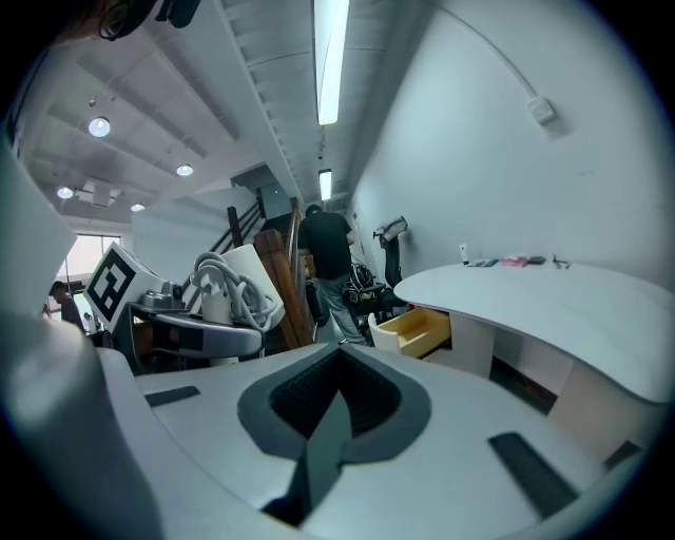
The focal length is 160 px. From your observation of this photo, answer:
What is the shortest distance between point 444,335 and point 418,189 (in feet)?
3.701

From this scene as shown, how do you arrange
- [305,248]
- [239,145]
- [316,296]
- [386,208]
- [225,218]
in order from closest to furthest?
[305,248], [386,208], [316,296], [225,218], [239,145]

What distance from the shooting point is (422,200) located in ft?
3.805

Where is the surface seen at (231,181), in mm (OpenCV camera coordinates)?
(-3710, -2916, 4492)

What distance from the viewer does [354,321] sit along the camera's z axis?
1605 mm

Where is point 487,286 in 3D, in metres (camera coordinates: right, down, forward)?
(0.531, 0.071, 0.445)

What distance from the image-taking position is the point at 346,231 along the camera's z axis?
157.0 centimetres

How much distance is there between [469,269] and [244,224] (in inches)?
149.91

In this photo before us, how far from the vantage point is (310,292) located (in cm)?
216.5

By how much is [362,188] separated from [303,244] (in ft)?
5.282

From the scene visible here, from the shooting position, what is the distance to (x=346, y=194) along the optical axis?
3.331m

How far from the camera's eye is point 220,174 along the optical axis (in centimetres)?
401.6

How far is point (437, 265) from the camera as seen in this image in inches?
48.04

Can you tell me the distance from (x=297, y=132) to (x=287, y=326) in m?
2.009

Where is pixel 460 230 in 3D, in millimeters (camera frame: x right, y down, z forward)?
(783, -234, 874)

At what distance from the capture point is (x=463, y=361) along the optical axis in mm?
493

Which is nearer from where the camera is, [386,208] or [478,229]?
[478,229]

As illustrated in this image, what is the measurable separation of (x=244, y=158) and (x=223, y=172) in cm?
84.3

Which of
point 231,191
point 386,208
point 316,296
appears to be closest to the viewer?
point 386,208

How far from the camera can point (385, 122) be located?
1.179 meters

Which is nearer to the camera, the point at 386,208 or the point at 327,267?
the point at 327,267

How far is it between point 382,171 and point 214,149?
17.263ft

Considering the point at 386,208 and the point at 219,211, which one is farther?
the point at 219,211
